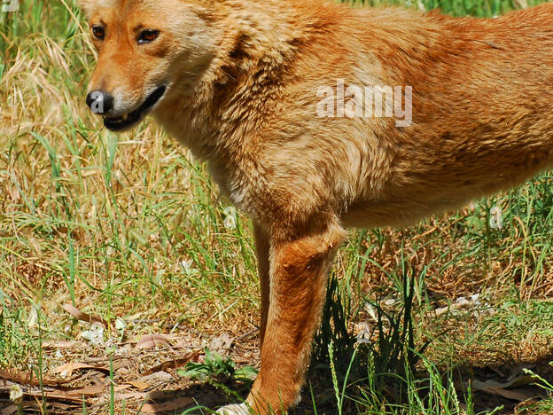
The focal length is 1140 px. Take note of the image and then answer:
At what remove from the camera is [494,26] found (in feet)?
15.4

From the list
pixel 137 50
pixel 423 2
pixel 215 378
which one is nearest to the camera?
pixel 137 50

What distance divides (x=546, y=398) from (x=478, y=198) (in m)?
0.89

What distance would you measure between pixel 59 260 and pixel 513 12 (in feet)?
8.38

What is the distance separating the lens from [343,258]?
18.0 ft

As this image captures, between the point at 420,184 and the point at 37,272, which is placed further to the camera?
the point at 37,272

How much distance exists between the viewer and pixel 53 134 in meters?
6.17

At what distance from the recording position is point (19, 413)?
4474 millimetres

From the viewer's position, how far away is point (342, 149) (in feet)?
14.4

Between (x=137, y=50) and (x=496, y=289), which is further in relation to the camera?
(x=496, y=289)

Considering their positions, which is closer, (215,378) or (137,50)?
(137,50)

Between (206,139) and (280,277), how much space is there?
61cm

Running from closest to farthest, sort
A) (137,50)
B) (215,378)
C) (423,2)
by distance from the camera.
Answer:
(137,50), (215,378), (423,2)

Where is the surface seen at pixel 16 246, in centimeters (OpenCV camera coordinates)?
(-129, 19, 583)

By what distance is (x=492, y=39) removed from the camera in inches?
181

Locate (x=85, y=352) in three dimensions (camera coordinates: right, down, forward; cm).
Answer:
(-88, 67, 543)

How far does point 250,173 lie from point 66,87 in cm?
222

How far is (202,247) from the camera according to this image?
5.63m

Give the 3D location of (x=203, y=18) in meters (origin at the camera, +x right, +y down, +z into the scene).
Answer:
(-0.28, -0.72, 4.31)

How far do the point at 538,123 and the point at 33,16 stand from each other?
3.35 metres

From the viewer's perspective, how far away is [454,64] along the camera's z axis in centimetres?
457

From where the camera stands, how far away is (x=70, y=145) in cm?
602

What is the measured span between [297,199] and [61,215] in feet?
6.54
